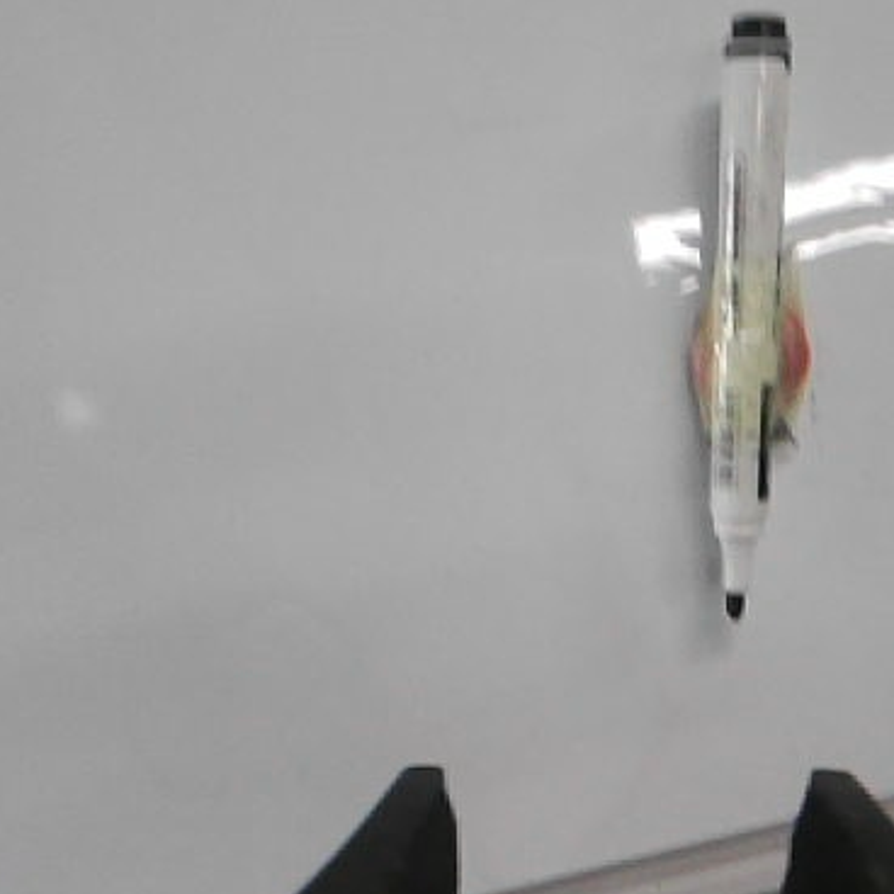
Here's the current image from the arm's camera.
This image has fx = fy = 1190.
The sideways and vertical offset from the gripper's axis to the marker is 3.2 cm to the right and 0.8 cm up.
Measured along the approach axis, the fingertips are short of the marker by 17.9 cm.
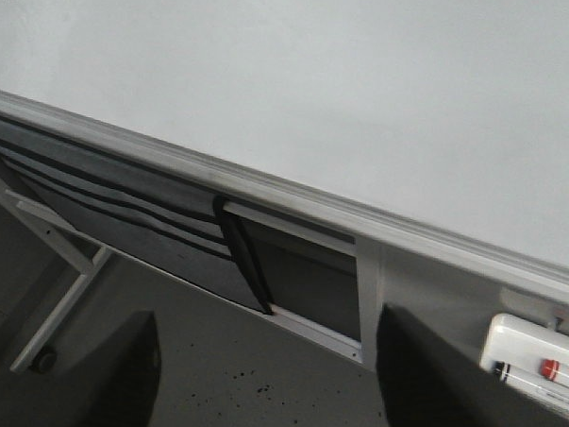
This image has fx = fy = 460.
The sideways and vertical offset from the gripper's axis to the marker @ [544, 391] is 20.2 cm to the right and 17.0 cm down.
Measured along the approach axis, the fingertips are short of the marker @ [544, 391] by 17.2 cm.
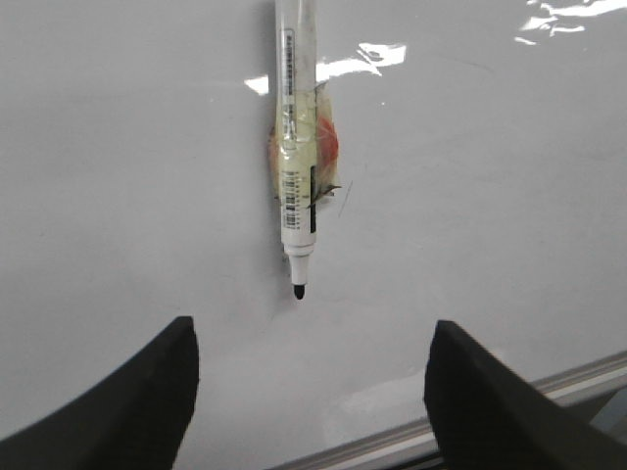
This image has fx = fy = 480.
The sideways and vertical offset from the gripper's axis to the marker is 0.5 cm to the left and 4.2 cm up.
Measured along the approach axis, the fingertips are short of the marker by 9.1 cm.
